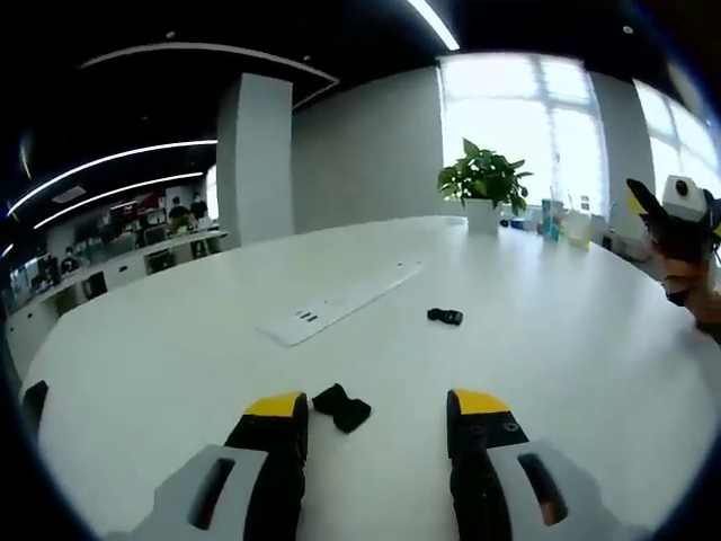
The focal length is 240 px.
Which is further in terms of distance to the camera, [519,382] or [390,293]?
[390,293]

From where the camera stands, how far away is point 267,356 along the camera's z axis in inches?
6.43

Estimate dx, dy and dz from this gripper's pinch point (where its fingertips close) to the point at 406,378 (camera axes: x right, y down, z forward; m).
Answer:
(0.025, 0.008, 0.018)

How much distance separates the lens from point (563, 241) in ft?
2.27

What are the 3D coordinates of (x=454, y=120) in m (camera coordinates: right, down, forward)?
(0.891, -1.758, 1.992)

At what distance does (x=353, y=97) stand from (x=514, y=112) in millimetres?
2102

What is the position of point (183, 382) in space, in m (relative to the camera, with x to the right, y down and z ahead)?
(-0.137, 0.071, 0.123)

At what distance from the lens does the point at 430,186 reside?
236.0cm

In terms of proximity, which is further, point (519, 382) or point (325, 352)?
point (325, 352)

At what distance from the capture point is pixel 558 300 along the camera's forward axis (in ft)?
0.76

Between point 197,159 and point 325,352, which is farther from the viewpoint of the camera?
point 197,159

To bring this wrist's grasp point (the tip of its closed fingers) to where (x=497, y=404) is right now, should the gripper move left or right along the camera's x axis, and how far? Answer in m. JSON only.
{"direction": "right", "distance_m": 0.057}

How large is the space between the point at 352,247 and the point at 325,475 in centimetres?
50.9

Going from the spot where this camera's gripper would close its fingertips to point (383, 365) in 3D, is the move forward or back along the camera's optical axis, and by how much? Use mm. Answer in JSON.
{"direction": "forward", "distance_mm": 31}

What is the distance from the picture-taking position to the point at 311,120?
119.82 inches

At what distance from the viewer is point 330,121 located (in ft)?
9.35

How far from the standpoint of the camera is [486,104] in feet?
5.66

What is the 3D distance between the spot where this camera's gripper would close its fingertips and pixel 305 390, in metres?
0.04

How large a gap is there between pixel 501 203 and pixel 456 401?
0.87 metres

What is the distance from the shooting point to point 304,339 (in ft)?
0.61

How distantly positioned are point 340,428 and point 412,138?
2.82 m

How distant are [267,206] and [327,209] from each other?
901 millimetres

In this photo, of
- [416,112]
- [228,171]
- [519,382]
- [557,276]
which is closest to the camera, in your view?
[519,382]

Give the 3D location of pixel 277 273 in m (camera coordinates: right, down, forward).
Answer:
(-0.153, -0.019, 0.372)

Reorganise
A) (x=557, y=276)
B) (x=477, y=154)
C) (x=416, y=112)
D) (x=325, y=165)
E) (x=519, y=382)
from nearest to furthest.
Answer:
(x=519, y=382)
(x=557, y=276)
(x=477, y=154)
(x=416, y=112)
(x=325, y=165)

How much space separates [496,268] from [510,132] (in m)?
2.32

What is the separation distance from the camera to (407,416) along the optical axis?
0.11 meters
